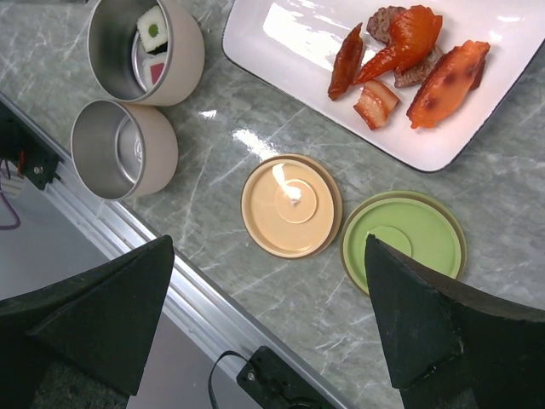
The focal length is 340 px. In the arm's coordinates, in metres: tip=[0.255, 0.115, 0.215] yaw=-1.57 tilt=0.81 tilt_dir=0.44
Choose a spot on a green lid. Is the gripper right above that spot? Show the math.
Green lid: at (410, 221)
Going straight down, the gripper lands at: (360, 191)
Error right in the image ≈ 0.048 m
Error up in the image ≈ -0.025 m
Image right, in the arm's axes = (cos(yaw), sin(yaw)) = (cos(-1.57), sin(-1.57)) = (0.001, -1.000)
Image up, in the arm's axes = (-sin(yaw), cos(yaw)) = (1.000, 0.001)
Move = error right × image right + error up × image up = 0.048 × (0.001, -1.000) + (-0.025) × (1.000, 0.001) = (-0.025, -0.048) m
New position = tip + move = (0.255, 0.115) + (-0.025, -0.048) = (0.230, 0.067) m
Distance to move = √((-0.025)² + (-0.048)²) = 0.054 m
Lined up (within 0.02 m)? 0.054 ≥ 0.02, so no
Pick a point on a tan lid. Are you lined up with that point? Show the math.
Tan lid: at (290, 216)
Going straight down, the gripper lands at: (360, 191)
Error right in the image ≈ -0.070 m
Error up in the image ≈ -0.030 m
Image right, in the arm's axes = (cos(yaw), sin(yaw)) = (cos(-1.57), sin(-1.57)) = (0.001, -1.000)
Image up, in the arm's axes = (-sin(yaw), cos(yaw)) = (1.000, 0.001)
Move = error right × image right + error up × image up = -0.070 × (0.001, -1.000) + (-0.030) × (1.000, 0.001) = (-0.030, 0.070) m
New position = tip + move = (0.255, 0.115) + (-0.030, 0.070) = (0.225, 0.185) m
Distance to move = √((-0.030)² + 0.070²) = 0.076 m
Lined up (within 0.02 m)? 0.076 ≥ 0.02, so no
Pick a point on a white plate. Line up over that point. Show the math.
White plate: at (286, 42)
Going straight down, the gripper lands at: (360, 191)
Error right in the image ≈ -0.074 m
Error up in the image ≈ 0.144 m
Image right, in the arm's axes = (cos(yaw), sin(yaw)) = (cos(-1.57), sin(-1.57)) = (0.001, -1.000)
Image up, in the arm's axes = (-sin(yaw), cos(yaw)) = (1.000, 0.001)
Move = error right × image right + error up × image up = -0.074 × (0.001, -1.000) + 0.144 × (1.000, 0.001) = (0.144, 0.074) m
New position = tip + move = (0.255, 0.115) + (0.144, 0.074) = (0.399, 0.189) m
Distance to move = √(0.144² + 0.074²) = 0.162 m
Already lined up (within 0.02 m)? 0.162 ≥ 0.02, so no
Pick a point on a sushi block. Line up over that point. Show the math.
Sushi block: at (150, 25)
Going straight down, the gripper lands at: (360, 191)
Error right in the image ≈ -0.229 m
Error up in the image ≈ 0.176 m
Image right, in the arm's axes = (cos(yaw), sin(yaw)) = (cos(-1.57), sin(-1.57)) = (0.001, -1.000)
Image up, in the arm's axes = (-sin(yaw), cos(yaw)) = (1.000, 0.001)
Move = error right × image right + error up × image up = -0.229 × (0.001, -1.000) + 0.176 × (1.000, 0.001) = (0.176, 0.229) m
New position = tip + move = (0.255, 0.115) + (0.176, 0.229) = (0.431, 0.344) m
Distance to move = √(0.176² + 0.229²) = 0.289 m
Already lined up (within 0.02 m)? 0.289 ≥ 0.02, so no
